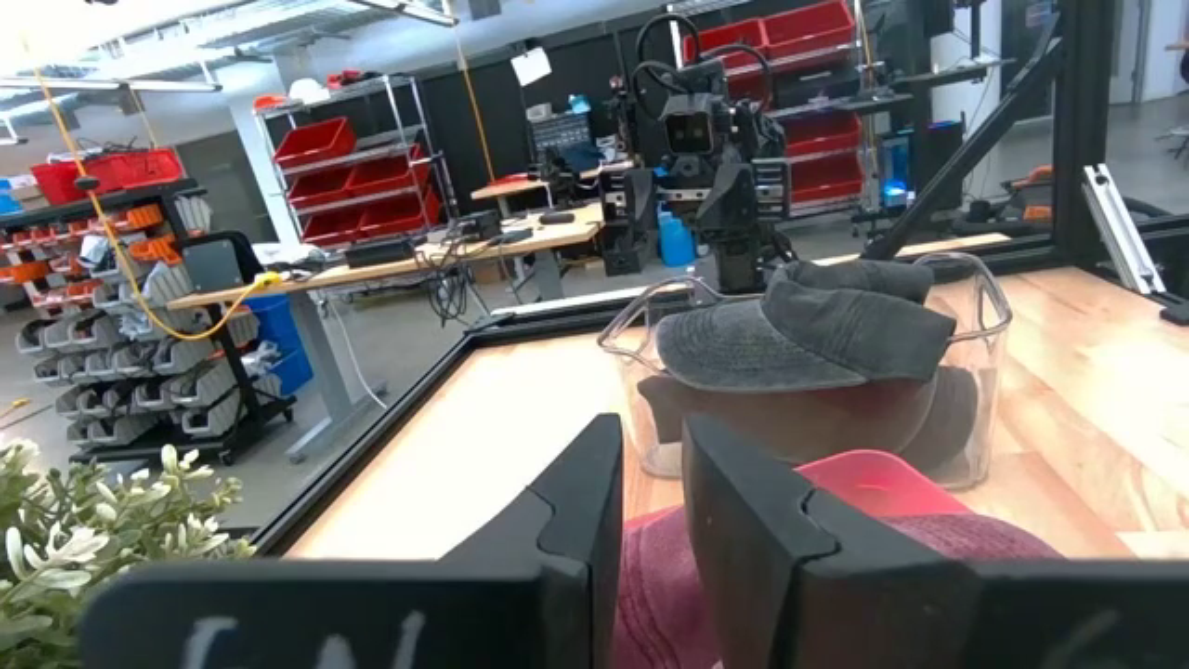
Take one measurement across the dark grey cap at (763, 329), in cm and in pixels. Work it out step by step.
Physical size ≈ 17.6 cm
Edge pixels: (659, 336), (946, 317)
Apparent size = √((946 − 659)² + (336 − 317)²) = 288 px
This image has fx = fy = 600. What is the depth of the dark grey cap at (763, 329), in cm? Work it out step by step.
Distance from the camera = focal length × physical size ÷ apparent size = 600 × 17.6 ÷ 288 = 36.7 cm
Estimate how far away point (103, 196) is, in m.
2.275
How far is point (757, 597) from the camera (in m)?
0.071
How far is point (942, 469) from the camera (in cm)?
37.5
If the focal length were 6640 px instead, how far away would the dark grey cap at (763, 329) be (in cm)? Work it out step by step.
Distance from the camera = focal length × physical size ÷ apparent size = 6640 × 17.6 ÷ 288 = 405.8 cm
